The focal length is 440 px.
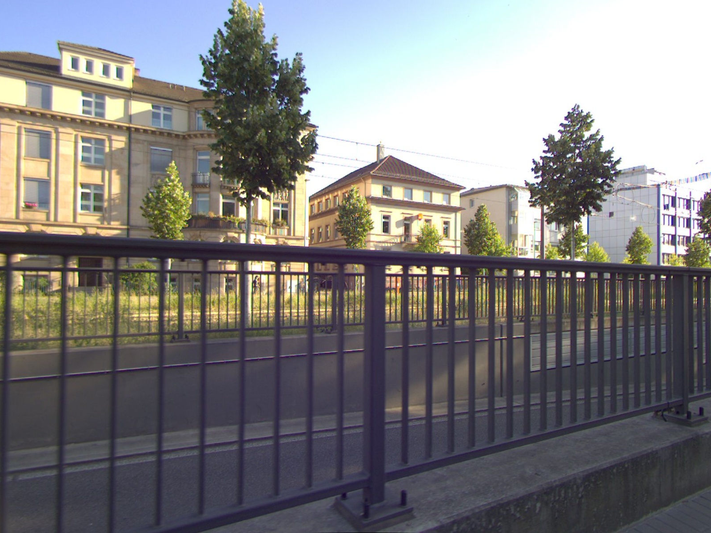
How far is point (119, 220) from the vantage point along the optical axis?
120 ft

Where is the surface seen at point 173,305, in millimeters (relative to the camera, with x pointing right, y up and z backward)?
(-7112, -1469, -17316)

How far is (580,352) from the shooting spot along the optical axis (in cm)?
1062

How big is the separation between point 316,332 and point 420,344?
216 cm

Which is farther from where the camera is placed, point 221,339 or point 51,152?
point 51,152

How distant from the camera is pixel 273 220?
43131 mm

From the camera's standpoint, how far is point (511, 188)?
192ft

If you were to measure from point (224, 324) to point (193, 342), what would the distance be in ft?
2.59

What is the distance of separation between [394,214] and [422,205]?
162 inches

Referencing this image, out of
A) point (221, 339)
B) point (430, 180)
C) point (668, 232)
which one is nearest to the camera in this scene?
point (221, 339)

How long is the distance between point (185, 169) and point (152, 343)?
119ft

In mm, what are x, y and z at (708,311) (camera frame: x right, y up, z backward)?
(2637, -323, -3195)

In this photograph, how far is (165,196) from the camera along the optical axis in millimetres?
20416

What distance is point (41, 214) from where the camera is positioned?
3437cm

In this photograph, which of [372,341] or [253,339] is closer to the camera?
[253,339]

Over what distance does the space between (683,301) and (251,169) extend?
21.9 ft

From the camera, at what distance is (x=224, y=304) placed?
1822 cm

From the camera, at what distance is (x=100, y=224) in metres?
36.1

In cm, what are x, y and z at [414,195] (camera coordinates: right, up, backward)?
(692, 796, -5090)

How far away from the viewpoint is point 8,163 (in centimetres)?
3344

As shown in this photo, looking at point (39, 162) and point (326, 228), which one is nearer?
point (39, 162)

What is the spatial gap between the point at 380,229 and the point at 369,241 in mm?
2018

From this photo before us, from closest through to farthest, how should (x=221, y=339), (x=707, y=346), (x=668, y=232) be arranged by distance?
(x=707, y=346)
(x=221, y=339)
(x=668, y=232)
